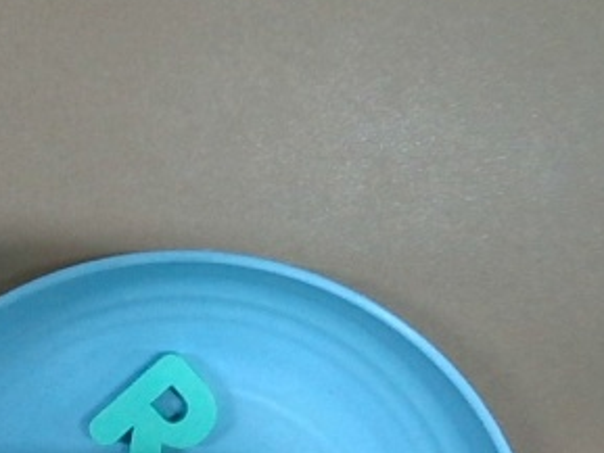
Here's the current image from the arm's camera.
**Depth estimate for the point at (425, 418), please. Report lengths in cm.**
22.9 cm

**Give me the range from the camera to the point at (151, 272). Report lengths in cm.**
21.2 cm

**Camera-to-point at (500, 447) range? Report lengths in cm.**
21.8 cm

